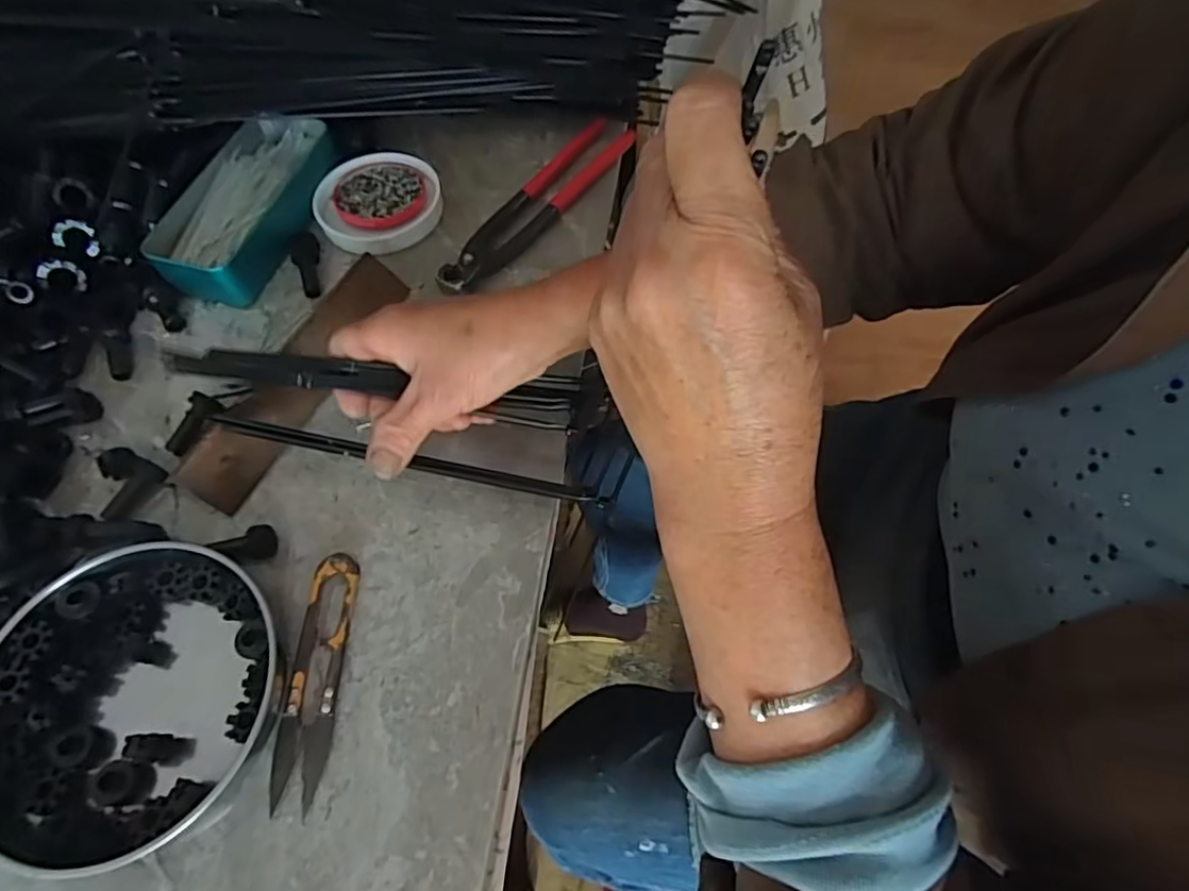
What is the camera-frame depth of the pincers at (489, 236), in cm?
46.0
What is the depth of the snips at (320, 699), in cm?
31.8
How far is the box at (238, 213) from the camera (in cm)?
45.3
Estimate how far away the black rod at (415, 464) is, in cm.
35.9
